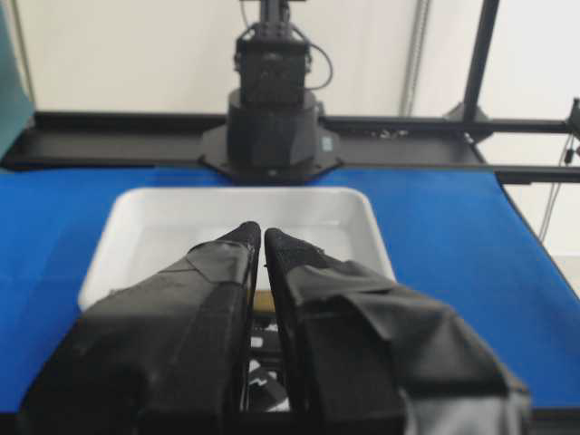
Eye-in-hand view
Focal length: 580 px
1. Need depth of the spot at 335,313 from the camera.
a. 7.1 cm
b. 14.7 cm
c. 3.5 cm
a
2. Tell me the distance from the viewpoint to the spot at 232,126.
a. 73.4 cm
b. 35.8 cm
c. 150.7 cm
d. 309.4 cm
a
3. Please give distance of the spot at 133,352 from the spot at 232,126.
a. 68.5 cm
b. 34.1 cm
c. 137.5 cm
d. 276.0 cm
a
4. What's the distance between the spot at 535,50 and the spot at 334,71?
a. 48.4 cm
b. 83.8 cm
a
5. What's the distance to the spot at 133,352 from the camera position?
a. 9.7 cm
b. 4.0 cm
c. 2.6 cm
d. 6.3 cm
d
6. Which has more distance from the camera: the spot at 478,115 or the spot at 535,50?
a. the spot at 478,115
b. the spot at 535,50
b
